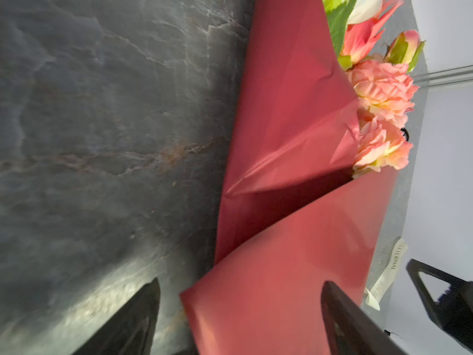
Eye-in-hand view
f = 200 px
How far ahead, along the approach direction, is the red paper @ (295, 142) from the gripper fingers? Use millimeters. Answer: 54
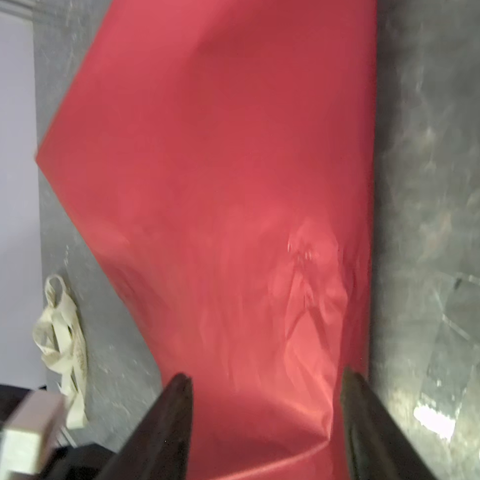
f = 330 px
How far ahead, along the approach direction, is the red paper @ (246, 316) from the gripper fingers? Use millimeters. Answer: 104
